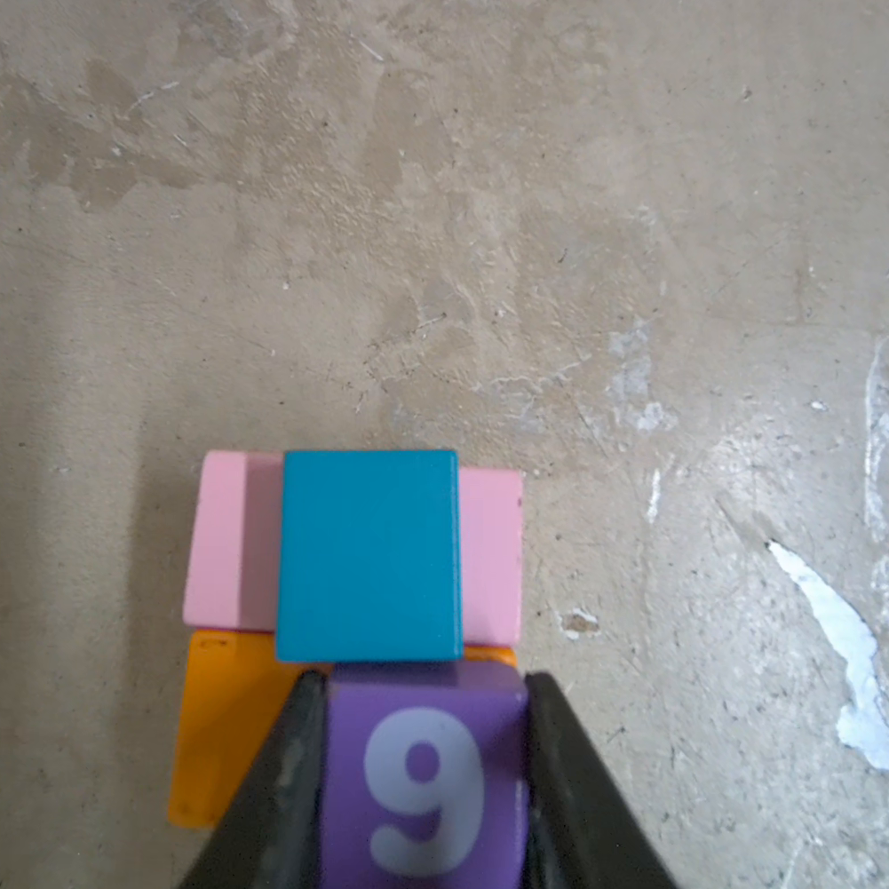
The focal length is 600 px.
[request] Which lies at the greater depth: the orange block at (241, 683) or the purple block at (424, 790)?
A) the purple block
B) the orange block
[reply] B) the orange block
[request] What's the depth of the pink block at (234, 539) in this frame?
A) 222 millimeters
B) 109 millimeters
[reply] B) 109 millimeters
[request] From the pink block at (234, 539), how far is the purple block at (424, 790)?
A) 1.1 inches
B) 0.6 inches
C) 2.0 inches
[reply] C) 2.0 inches
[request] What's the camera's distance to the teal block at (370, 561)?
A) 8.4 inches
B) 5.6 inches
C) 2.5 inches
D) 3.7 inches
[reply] D) 3.7 inches
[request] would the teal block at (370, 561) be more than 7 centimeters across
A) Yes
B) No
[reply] B) No
